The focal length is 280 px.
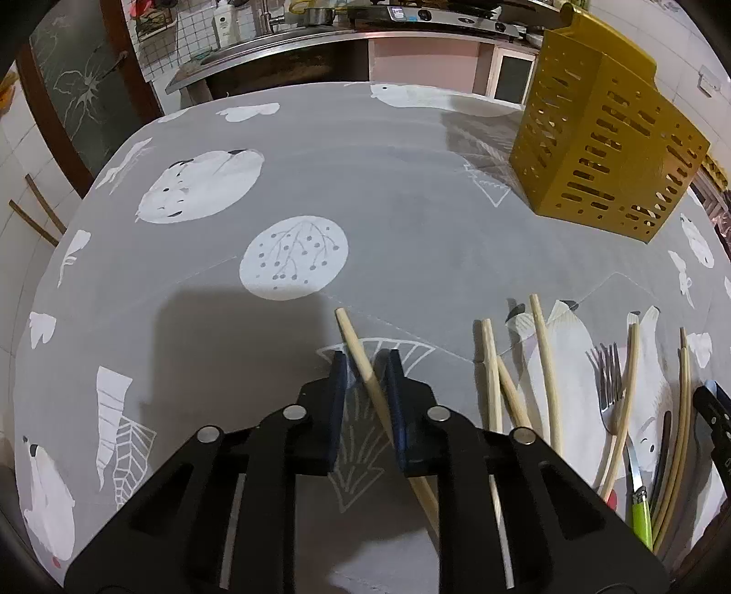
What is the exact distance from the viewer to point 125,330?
0.407 feet

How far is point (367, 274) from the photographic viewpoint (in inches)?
5.58

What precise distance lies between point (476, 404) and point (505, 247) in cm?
9.2

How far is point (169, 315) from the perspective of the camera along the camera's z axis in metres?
0.130

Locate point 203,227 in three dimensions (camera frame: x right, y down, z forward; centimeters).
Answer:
(-10.7, -4.2, 16.1)

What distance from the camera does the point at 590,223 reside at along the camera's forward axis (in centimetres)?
16.2

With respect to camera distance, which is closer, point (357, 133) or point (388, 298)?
point (388, 298)

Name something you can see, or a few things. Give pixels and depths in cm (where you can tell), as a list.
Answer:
- grey tablecloth (411,220): 16.0 cm
- single chopstick (361,357): 11.9 cm
- fork (610,389)

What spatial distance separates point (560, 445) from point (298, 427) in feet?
0.375

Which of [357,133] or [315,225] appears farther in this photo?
[357,133]

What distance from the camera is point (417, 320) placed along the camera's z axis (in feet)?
0.423

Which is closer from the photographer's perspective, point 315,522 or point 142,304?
point 315,522

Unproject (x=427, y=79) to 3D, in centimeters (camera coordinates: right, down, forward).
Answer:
(23.7, -81.1, 84.2)

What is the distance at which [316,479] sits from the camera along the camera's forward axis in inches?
3.71

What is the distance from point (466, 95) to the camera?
9.84 inches

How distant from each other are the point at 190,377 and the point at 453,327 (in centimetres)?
13.0

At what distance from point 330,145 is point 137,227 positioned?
0.169 metres

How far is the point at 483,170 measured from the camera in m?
0.185
